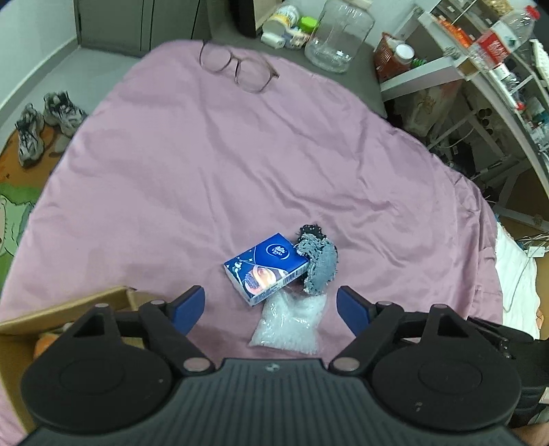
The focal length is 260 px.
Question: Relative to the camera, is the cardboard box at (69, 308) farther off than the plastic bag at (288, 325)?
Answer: Nope.

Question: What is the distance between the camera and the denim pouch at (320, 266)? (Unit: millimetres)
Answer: 256

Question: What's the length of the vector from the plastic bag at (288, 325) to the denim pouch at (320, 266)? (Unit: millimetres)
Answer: 70

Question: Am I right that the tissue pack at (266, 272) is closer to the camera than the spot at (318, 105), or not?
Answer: Yep.

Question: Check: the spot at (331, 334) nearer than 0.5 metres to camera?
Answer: Yep.

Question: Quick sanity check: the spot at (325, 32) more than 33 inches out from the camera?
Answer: Nope.

